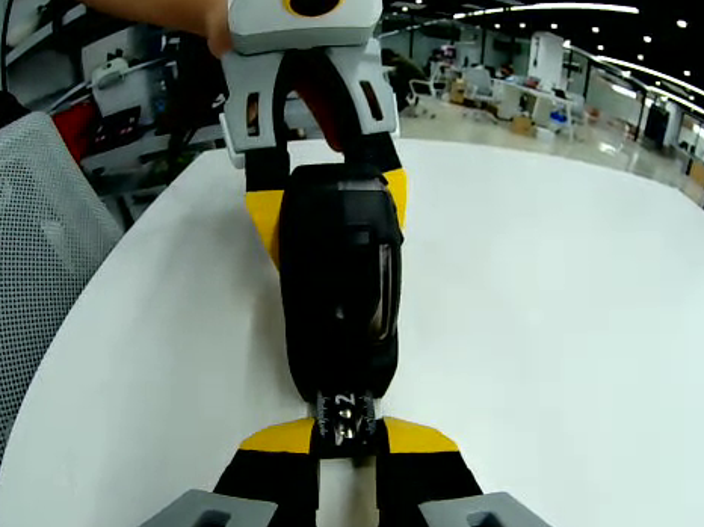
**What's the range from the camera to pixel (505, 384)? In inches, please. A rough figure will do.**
The camera is 6in from pixel (505, 384).

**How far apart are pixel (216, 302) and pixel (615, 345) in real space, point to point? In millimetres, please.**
275mm

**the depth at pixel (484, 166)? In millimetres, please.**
It's roughly 427mm from the lens.

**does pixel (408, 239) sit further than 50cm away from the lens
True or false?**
False.

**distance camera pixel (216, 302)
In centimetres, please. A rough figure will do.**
It's roughly 20cm from the lens.

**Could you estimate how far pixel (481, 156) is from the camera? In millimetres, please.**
It's roughly 471mm from the lens.

